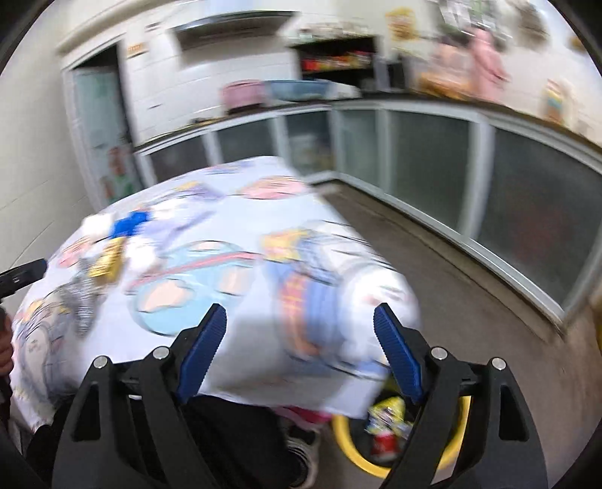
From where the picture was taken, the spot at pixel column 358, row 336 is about 0.246 meters away.
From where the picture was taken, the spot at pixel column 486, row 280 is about 0.768 meters away.
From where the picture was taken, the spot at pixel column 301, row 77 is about 1.749 meters away.
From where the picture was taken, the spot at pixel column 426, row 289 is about 0.877 meters away.
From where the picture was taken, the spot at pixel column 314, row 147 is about 1.617 meters away.
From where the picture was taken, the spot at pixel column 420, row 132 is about 0.862 meters away.
